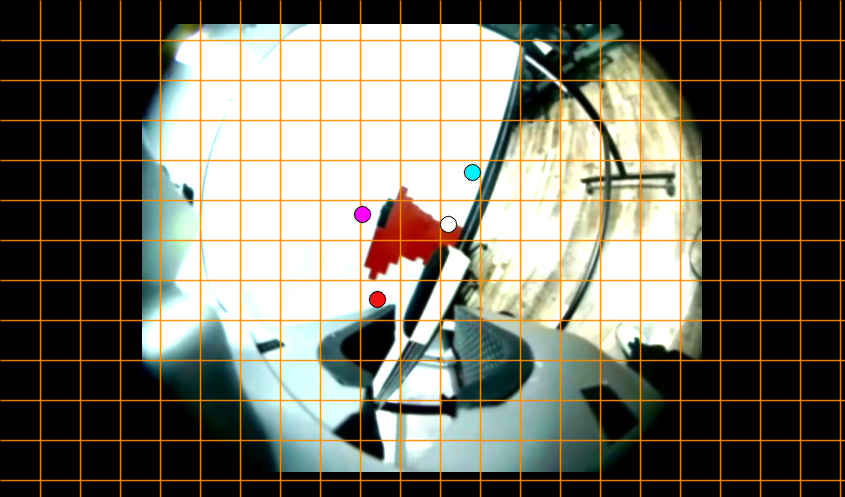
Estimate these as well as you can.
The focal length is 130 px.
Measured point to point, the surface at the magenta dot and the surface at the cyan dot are 14.9 cm apart.
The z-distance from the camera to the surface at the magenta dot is 15.0 cm.
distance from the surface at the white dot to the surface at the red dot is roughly 13.8 cm
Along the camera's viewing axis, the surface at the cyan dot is 15.2 cm out.
